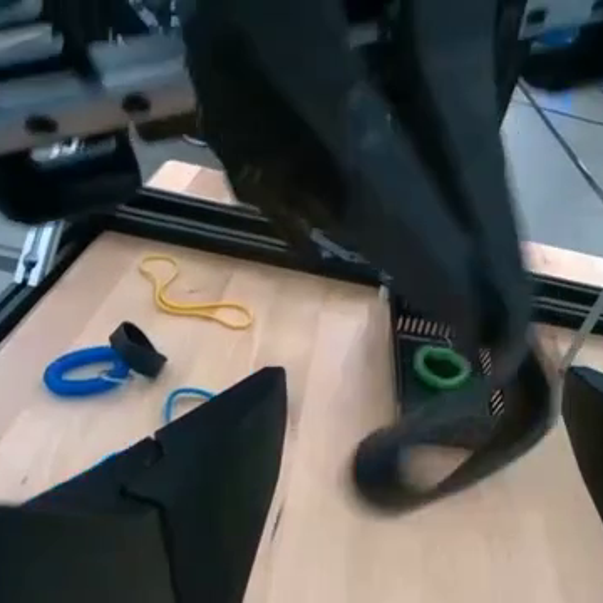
**Question:** Which is closer to your fingertips, the black basket near (419, 332) or the blue loop clip near (72, 387)?
**Answer:** blue loop clip

